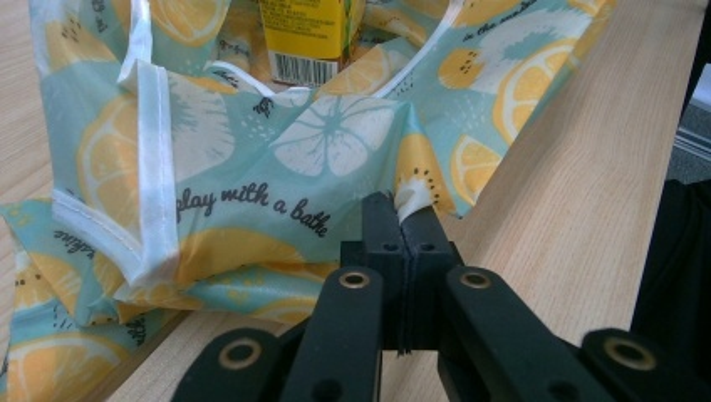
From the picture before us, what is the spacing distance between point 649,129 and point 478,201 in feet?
0.40

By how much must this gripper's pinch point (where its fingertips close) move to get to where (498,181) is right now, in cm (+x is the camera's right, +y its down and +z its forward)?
(6.3, -1.7, 7.0)

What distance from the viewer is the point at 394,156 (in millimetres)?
102

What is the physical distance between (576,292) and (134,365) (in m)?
0.18

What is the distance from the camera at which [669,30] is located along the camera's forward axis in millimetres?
265

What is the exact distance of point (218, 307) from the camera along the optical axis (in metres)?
0.10

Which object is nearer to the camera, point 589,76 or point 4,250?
point 4,250

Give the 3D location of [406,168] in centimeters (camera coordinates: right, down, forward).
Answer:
(1.4, -0.9, 9.9)

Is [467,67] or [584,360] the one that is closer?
[584,360]

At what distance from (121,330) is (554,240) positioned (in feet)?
0.59

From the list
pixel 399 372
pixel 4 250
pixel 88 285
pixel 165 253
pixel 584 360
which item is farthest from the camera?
pixel 4 250

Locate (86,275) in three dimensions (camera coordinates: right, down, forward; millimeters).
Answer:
(-81, 22, 108)

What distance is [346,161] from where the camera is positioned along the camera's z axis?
0.10 m

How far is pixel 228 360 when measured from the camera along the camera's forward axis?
5.6 centimetres

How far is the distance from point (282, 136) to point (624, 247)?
0.16m

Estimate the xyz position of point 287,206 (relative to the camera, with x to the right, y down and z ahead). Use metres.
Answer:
(-0.018, 0.001, 0.094)

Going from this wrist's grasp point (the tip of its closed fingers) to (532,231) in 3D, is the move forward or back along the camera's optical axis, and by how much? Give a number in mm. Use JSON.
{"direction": "forward", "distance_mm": 55}

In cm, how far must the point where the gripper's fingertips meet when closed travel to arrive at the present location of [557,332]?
8.9

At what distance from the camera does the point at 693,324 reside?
8.67 inches

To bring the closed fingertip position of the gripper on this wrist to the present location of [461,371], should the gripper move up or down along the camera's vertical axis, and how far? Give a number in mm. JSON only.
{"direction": "down", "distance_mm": 25}

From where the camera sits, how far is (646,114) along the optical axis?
0.708 feet

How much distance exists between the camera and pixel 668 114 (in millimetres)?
217

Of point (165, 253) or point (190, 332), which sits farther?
point (190, 332)

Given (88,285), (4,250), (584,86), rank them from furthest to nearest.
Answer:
(584,86) → (4,250) → (88,285)

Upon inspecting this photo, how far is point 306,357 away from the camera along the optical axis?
5.3 centimetres

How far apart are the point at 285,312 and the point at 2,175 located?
16.7cm

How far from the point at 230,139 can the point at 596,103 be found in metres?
0.22
